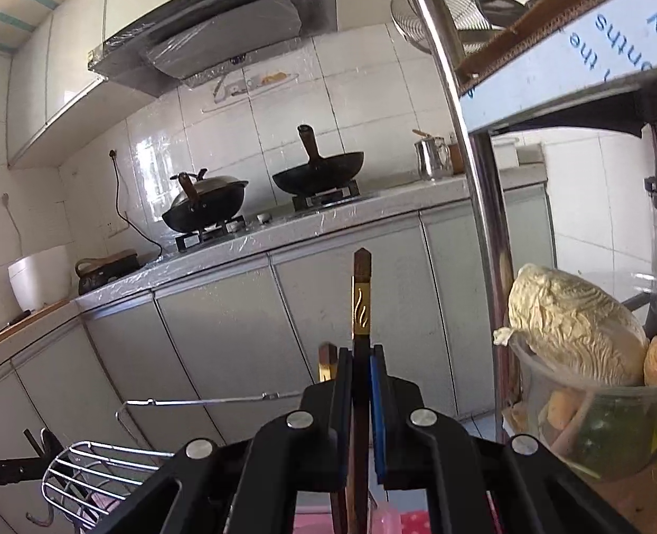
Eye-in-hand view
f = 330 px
**Tell me the distance between the plastic tub seen at (615, 431) and the metal shelf post seen at (484, 189).
a. 0.072 m b. 0.287 m c. 0.144 m**
b

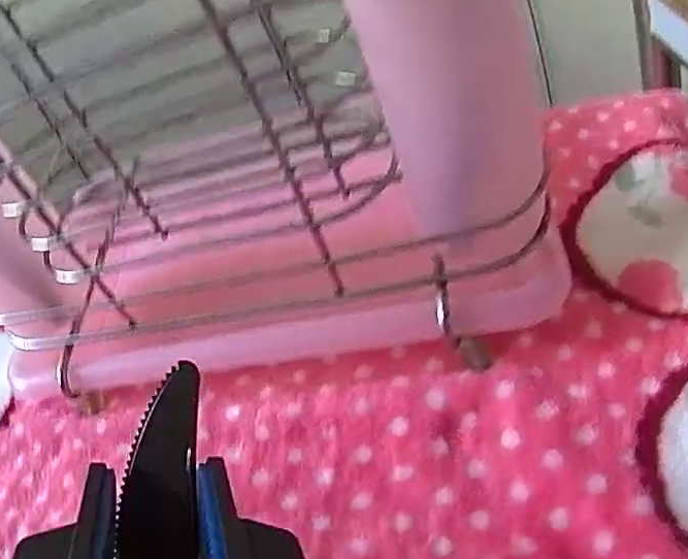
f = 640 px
**Tell me the distance between the black serrated knife seen at (163, 477) and the rack seen at (296, 331).
a. 0.094 m b. 0.139 m**
b

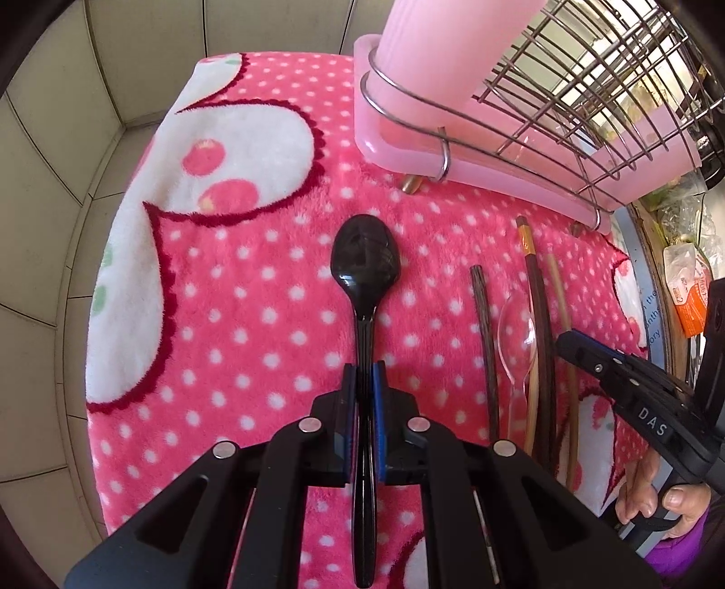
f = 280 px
**Tell me the distance between the pink drying rack seen at (453, 113) and the black spoon seen at (365, 263).
a. 0.052 m b. 0.016 m c. 0.093 m d. 0.029 m**
c

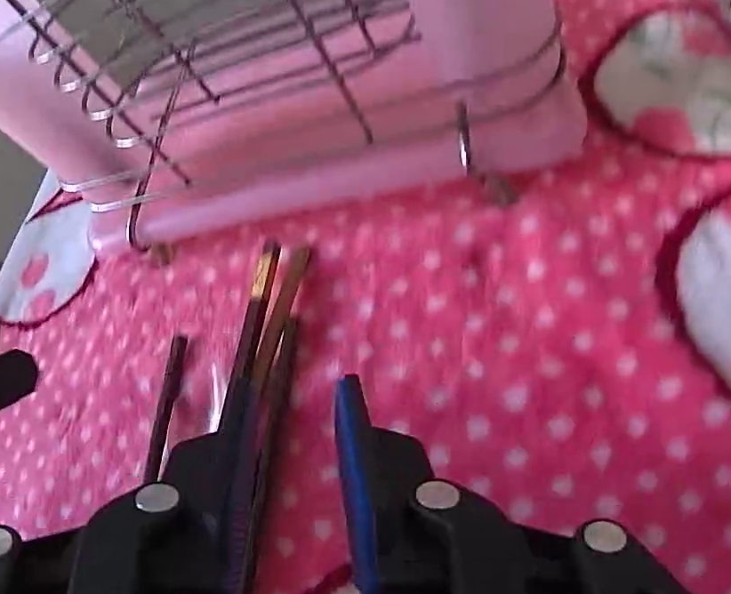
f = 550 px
**Tell me the distance between the spot at (444, 55) and the spot at (1, 362).
a. 0.101 m b. 0.204 m c. 0.144 m d. 0.290 m**
b

